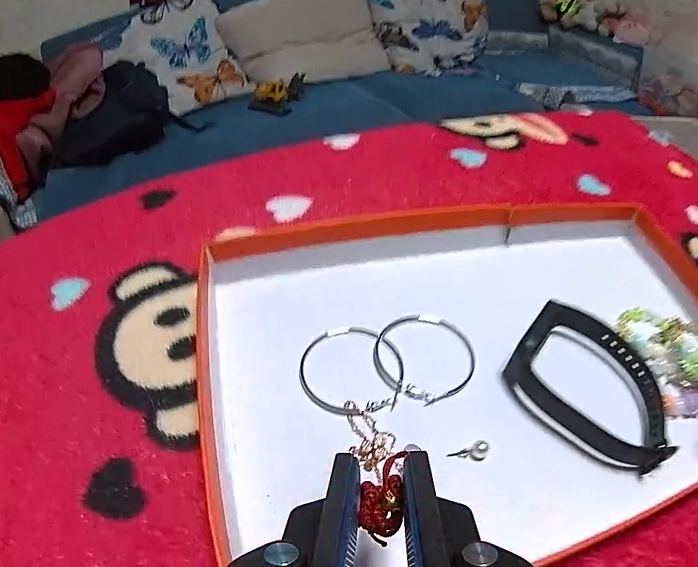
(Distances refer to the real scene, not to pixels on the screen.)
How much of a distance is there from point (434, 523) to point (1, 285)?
356 mm

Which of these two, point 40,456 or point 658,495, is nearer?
point 658,495

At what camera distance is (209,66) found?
1.401 m

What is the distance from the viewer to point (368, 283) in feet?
0.846

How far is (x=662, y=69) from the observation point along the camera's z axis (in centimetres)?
144.9

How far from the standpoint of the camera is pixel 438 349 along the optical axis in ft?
0.738

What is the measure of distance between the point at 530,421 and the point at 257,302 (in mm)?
155

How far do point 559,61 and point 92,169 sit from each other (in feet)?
6.468

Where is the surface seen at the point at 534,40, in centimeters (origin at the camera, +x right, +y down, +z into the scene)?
(90.2, -128.3, 195.8)

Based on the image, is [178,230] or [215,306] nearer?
[215,306]

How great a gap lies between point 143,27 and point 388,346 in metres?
1.582

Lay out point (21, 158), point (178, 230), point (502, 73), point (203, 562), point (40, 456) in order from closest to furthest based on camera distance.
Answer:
point (203, 562)
point (40, 456)
point (178, 230)
point (21, 158)
point (502, 73)

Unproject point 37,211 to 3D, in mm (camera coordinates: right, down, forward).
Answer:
(-799, -213, 962)

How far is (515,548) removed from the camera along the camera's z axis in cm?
15.1

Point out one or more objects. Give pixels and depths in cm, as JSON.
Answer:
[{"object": "shallow orange-rimmed white cardboard tray", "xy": [574, 215], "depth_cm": 28.2}, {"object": "blue sofa", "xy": [383, 101], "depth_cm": 136.2}, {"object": "gold bead", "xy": [390, 500], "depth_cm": 11.3}, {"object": "clasp", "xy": [587, 390], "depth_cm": 20.6}, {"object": "small pearl stud earring", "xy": [474, 450], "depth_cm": 18.3}]

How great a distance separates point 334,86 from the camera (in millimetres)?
1474

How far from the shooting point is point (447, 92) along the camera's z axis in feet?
4.751

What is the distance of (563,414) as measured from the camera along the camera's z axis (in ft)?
0.598
